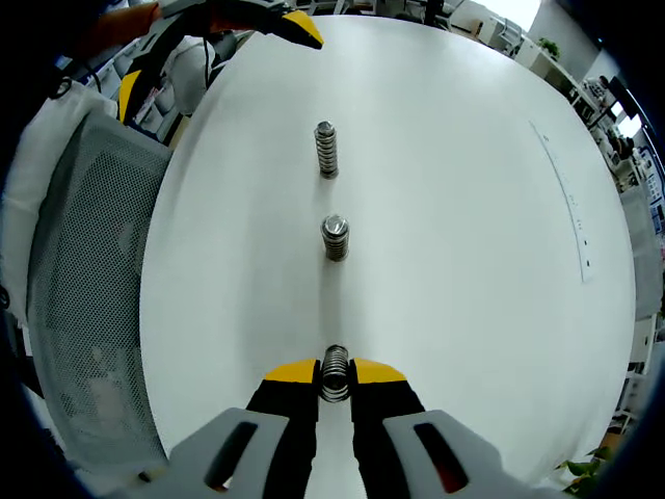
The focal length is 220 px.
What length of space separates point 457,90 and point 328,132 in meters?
0.272

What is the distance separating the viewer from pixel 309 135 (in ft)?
0.654

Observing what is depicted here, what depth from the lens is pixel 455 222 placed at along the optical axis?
6.92 inches

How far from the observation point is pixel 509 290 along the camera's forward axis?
0.527ft

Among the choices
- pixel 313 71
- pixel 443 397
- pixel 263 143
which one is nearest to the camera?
pixel 443 397

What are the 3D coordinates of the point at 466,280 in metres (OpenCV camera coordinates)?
(0.111, 0.019, 0.164)

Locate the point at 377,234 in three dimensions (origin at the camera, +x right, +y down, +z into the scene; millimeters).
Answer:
(33, -19, 174)

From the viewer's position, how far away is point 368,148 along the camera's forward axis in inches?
7.64

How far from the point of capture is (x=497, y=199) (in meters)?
0.181

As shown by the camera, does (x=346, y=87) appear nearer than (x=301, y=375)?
No

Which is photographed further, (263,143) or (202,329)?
(263,143)

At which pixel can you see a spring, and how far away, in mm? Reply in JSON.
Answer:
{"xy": [333, 372], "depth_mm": 99}

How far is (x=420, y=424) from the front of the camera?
0.049 m

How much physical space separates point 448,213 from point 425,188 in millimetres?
31

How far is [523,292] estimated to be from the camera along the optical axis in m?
0.159

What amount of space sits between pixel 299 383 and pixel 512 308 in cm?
20.1

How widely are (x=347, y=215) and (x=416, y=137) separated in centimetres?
12.2

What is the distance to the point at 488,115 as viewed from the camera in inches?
8.36
